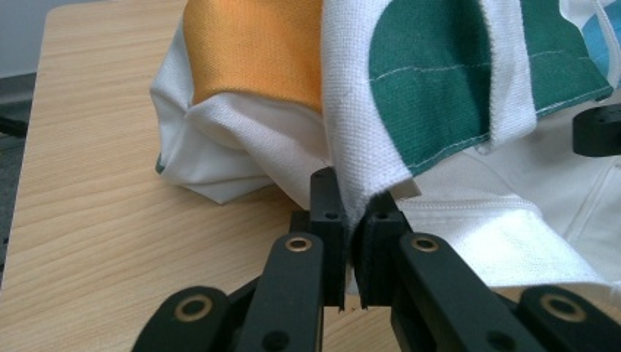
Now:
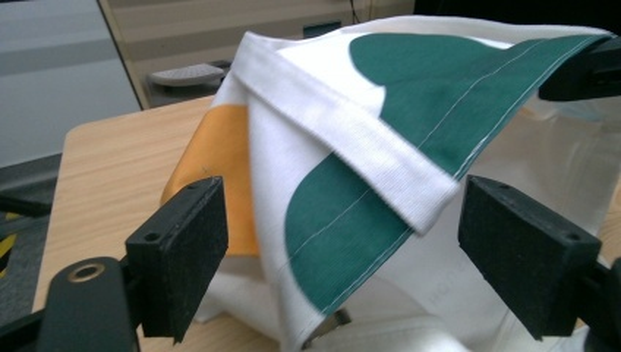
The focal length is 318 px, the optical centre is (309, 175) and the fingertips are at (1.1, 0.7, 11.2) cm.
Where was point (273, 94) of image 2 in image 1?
out of view
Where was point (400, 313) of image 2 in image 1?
[489, 196]
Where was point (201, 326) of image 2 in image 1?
[220, 208]
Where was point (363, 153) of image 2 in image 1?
out of view
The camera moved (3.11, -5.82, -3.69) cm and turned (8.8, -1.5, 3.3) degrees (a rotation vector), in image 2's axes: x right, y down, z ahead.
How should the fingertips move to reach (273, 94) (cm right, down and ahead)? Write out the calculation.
In image 1: out of view, so can't triangulate
Depth by eye ≈ 15.5 cm
Right of the camera = (x - centre x) · depth / focal length = (273 - 309) · 15.5 / 318 = -1.8 cm
Down from the camera = (y - centre y) · depth / focal length = (94 - 175) · 15.5 / 318 = -3.9 cm
Offset = (right, down, depth) - fingertips = (-1.8, -3.9, 15.5) - (1.1, 0.7, 11.2) = (-2.9, -4.6, 4.3) cm
Would closing now pinch that exact spot? no
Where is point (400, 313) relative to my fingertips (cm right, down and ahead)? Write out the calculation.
In image 1: (489, 196)
Lens distortion: small
Corrected for the turn = (489, 196) rotated by (-8.8, 1.5, -3.3) degrees = (506, 236)
Shift in x = 506 - 400 = 106 px
Pixels from centre = 506 - 309 = 197 px
Depth = (focal length · move right - pixels from centre · move ahead) / shift = (318 · 3.11 - 197 · (-3.69)) / 106 = (988.98 - (-726.93)) / 106 = 1715.91 / 106 = 16.2 cm
Right of the camera = (x - centre x) · depth / focal length = (400 - 309) · 16.2 / 318 = 4.6 cm
Down from the camera = (y - centre y) · depth / focal length = (313 - 175) · 16.2 / 318 = 7.0 cm
Offset = (right, down, depth) - fingertips = (4.6, 7.0, 16.2) - (1.1, 0.7, 11.2) = (3.5, 6.3, 5.0) cm
Would closing now pinch that exact spot? no
